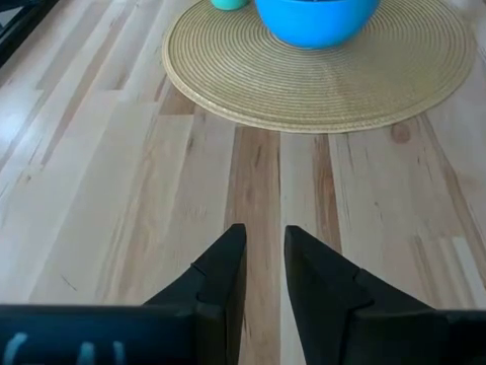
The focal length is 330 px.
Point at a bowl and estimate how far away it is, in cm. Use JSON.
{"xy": [314, 24], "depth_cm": 34.5}
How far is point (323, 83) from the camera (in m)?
0.350
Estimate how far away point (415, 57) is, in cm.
36.4
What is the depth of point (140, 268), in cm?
24.1
